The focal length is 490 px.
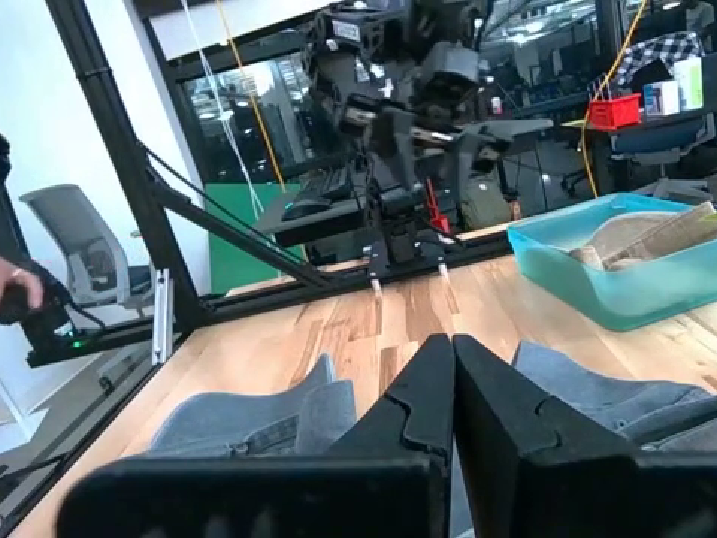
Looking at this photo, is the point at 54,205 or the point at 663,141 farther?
the point at 54,205

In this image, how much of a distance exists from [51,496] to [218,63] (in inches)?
145.46

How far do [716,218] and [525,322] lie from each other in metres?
0.236

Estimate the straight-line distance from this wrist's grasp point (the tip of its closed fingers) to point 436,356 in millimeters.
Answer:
19

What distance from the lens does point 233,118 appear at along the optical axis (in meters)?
3.735

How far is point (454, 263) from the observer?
780 millimetres

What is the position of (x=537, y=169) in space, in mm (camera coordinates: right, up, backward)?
(1295, 719, -3394)

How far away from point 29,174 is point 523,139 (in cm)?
299.6

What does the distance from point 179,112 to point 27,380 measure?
80.91 inches

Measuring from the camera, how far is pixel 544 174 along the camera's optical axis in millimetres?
3391

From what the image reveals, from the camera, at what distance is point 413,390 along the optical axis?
0.247 feet

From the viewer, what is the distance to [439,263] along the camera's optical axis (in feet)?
2.512

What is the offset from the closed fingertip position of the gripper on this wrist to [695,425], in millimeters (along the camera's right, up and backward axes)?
(145, -59, -116)

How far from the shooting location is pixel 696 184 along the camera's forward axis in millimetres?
3178

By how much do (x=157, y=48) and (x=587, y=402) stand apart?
13.427 feet

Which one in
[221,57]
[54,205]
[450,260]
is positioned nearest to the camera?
[450,260]

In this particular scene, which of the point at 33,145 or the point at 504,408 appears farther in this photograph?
the point at 33,145

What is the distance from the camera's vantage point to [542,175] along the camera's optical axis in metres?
3.395

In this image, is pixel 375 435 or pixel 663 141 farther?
pixel 663 141

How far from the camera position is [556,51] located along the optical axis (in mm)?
3458

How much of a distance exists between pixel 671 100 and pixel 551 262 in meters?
2.174

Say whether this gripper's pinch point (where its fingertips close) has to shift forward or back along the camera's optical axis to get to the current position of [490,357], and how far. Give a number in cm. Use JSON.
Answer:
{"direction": "back", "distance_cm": 1.9}

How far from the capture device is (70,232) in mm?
3097

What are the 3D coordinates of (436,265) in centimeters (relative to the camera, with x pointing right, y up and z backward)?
(12.8, 0.6, -77.4)

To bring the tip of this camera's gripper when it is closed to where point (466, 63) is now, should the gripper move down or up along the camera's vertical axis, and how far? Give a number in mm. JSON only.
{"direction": "up", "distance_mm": 219}

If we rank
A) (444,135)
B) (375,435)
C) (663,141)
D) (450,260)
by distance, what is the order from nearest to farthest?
(375,435), (444,135), (450,260), (663,141)

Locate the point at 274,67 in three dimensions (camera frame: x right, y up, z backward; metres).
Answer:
(-0.608, 1.478, -3.651)
